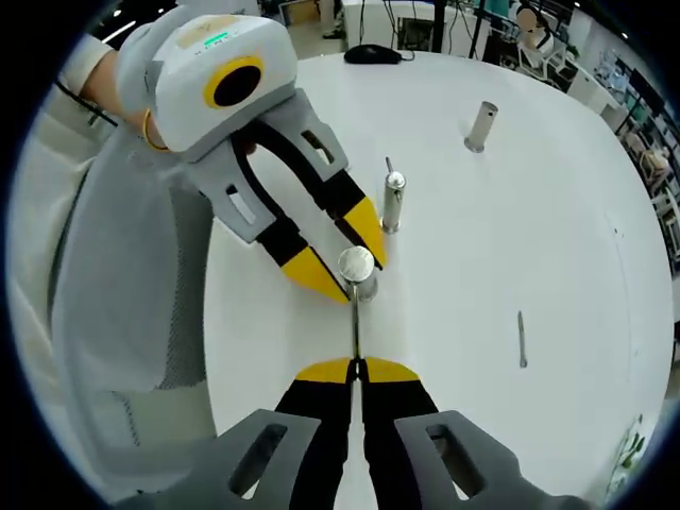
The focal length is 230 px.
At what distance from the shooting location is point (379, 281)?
0.585 ft

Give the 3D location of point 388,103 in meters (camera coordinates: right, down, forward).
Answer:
(0.051, -0.215, 0.253)

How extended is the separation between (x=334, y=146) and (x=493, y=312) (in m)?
0.177

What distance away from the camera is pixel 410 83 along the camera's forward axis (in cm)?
27.2

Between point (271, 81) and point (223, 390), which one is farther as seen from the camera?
point (223, 390)

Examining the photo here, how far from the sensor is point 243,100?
0.077m

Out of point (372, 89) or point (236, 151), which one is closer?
point (236, 151)

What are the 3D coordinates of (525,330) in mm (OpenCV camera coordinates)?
(157, 64, 151)

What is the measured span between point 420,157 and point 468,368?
8.21 inches

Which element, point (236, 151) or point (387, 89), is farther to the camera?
point (387, 89)

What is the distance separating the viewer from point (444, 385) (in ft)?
0.481

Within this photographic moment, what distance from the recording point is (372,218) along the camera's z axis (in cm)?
13.5

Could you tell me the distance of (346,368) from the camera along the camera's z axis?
96mm

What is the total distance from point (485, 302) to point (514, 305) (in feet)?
0.111

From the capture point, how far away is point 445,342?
15.8 centimetres

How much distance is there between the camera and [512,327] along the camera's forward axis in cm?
15.4

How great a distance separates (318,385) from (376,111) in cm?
30.1

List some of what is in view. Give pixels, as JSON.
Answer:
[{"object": "cotter", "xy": [356, 323]}]
